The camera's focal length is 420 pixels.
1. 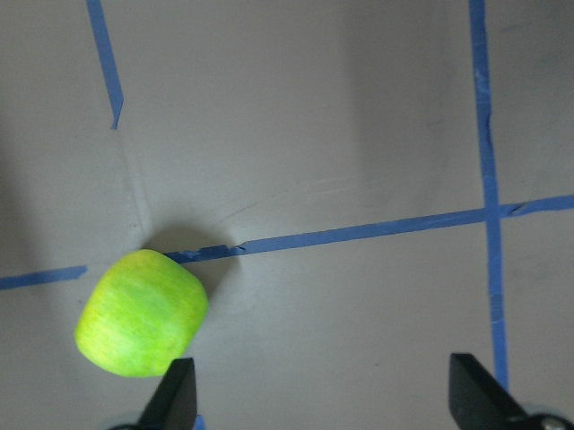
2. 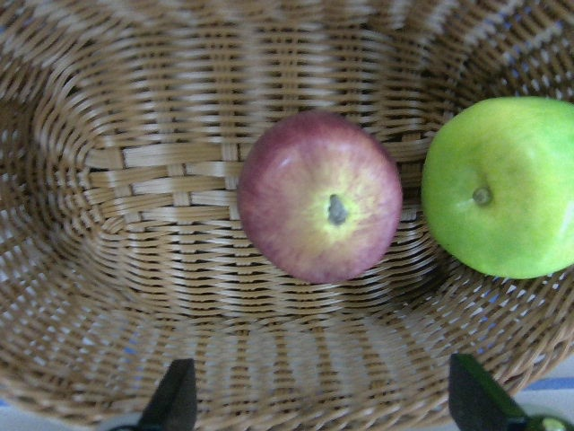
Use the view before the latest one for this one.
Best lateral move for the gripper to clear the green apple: right.
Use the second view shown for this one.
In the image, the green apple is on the right.
